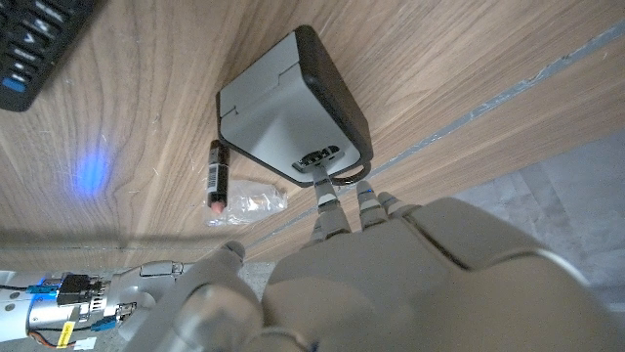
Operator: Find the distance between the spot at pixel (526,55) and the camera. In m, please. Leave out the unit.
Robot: 0.177
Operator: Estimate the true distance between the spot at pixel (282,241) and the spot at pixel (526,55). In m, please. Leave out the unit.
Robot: 0.562
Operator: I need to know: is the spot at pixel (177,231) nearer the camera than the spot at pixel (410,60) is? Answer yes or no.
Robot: no
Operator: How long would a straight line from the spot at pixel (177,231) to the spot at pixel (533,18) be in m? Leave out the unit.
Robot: 0.530
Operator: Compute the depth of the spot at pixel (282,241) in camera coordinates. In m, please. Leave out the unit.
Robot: 0.615
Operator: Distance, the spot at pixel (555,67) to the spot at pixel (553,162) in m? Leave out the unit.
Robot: 0.259
